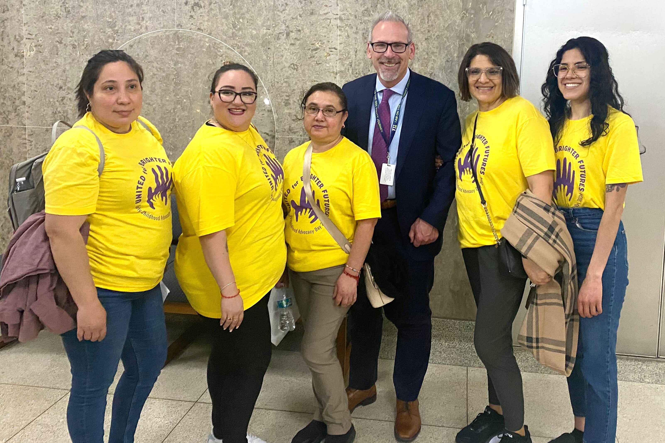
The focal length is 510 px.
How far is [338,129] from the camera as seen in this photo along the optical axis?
6.53 ft

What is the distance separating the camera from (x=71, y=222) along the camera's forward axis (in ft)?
4.82

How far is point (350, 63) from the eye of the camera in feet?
10.1

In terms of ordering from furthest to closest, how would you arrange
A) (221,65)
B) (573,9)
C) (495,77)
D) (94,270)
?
1. (221,65)
2. (573,9)
3. (495,77)
4. (94,270)

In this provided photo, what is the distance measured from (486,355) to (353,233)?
74 cm

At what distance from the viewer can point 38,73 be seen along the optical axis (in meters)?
3.40

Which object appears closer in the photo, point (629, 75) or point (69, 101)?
point (629, 75)

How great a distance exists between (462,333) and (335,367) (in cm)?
130

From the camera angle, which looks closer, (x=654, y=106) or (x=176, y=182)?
(x=176, y=182)

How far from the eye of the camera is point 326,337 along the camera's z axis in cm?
207

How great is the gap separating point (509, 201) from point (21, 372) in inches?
111

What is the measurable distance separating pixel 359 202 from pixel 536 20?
5.37ft

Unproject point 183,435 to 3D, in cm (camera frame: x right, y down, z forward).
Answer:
(-69, 98, 234)

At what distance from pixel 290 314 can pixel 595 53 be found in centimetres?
154

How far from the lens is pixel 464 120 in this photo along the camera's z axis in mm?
2979

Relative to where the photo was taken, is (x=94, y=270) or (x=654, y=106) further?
(x=654, y=106)

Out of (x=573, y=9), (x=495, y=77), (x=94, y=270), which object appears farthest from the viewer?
(x=573, y=9)

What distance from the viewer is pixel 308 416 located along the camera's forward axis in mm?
2518

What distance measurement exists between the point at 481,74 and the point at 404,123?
0.38 m

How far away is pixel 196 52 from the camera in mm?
3229

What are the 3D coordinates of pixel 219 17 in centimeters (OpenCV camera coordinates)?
(-71, -127, 317)

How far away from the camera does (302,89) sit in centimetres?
316

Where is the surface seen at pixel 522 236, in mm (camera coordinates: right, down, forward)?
(687, 53, 1838)
